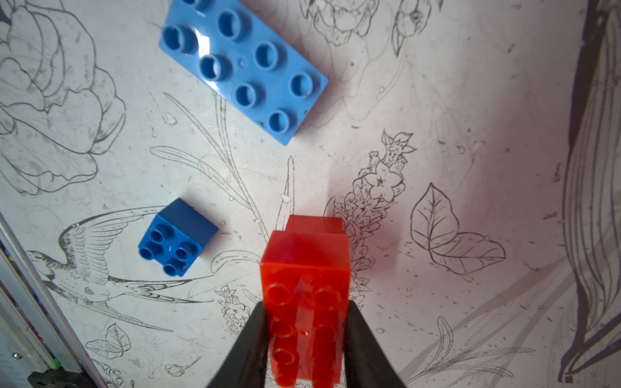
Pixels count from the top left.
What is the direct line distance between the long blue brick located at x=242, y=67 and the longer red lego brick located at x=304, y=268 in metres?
0.076 m
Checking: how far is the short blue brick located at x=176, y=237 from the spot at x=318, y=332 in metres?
0.095 m
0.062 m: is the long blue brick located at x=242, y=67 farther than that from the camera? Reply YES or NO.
YES
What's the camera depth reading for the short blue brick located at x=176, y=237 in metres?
0.127 m
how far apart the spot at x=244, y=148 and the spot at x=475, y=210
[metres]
0.131 m
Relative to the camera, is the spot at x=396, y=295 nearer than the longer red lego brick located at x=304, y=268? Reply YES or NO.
NO
